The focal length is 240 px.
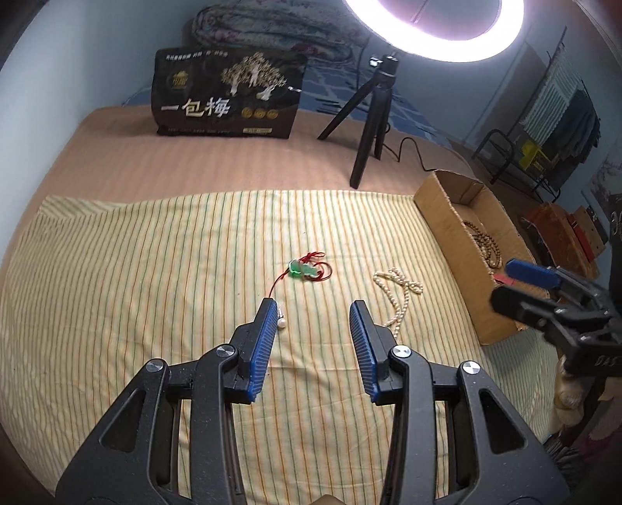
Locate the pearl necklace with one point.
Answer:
[399, 293]

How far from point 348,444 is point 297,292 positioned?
0.150 m

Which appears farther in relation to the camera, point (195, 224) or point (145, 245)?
point (195, 224)

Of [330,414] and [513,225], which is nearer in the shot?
[330,414]

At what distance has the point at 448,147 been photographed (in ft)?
2.089

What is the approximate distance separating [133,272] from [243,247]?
118 mm

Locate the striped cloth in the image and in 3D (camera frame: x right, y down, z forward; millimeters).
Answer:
(156, 272), at (-148, 26, 192)

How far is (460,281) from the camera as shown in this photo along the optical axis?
0.891 ft

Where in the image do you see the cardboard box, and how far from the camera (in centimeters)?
(447,210), 27.8 centimeters

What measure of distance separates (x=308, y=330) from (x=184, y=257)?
137 millimetres

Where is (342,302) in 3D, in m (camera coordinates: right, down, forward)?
(0.029, 0.055, 0.225)

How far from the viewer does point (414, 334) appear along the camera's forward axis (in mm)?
223

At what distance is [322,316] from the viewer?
0.699ft

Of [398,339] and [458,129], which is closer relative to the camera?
[398,339]

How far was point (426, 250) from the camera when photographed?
299 mm

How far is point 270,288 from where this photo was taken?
21.8 centimetres

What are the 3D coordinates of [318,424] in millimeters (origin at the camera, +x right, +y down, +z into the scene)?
(6, 145, 155)

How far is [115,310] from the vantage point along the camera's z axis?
0.157 m

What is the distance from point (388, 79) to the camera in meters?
0.263

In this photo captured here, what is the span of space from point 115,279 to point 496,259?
53.4 cm

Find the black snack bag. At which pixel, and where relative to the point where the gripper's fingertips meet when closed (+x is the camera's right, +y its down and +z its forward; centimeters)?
[228,97], offset (-12.6, -25.8, 16.7)
